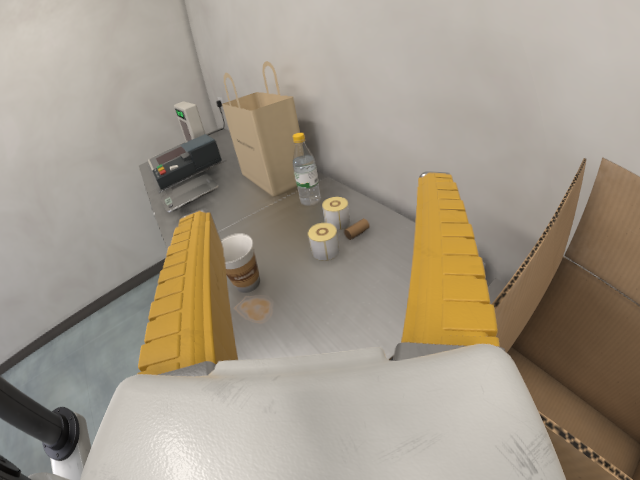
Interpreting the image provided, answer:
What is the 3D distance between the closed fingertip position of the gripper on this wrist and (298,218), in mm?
679

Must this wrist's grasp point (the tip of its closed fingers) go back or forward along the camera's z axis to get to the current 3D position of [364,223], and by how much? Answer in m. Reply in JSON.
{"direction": "forward", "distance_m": 0.574}

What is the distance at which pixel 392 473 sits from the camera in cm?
3.1

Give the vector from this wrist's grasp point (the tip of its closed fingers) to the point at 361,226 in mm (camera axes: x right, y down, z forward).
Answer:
(106, -17, 569)

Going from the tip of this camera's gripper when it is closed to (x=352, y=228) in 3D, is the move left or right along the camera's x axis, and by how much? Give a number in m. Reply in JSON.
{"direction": "right", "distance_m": 0.083}

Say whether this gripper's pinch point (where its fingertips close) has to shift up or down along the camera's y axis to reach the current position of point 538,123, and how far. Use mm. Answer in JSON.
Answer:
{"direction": "up", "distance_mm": 179}

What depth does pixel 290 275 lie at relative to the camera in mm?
676

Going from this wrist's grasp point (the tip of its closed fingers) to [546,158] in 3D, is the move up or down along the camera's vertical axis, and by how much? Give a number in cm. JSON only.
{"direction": "up", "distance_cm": 12.4}

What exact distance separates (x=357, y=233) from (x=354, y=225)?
0.070ft

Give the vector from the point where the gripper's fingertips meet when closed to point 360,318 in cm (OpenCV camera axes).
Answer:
(8.1, 16.9, 39.3)

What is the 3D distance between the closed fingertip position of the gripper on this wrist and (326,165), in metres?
0.874

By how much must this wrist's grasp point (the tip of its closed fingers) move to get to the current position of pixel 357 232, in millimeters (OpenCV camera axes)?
(96, -2, 564)

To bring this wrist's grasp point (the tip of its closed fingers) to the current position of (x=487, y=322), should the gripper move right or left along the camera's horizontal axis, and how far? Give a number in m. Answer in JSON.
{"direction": "right", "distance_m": 0.043}

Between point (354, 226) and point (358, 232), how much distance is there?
1.8 cm

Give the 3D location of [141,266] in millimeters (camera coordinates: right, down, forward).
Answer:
(-1349, 200, 1965)

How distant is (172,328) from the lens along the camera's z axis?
78 mm

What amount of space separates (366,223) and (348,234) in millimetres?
56

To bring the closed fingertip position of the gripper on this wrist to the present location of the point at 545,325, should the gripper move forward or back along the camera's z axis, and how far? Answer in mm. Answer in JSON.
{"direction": "forward", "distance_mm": 186}

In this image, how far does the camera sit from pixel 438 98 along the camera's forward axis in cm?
52.4

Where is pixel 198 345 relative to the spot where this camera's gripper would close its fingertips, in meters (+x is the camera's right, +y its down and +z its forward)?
(-0.031, 0.045, -0.094)
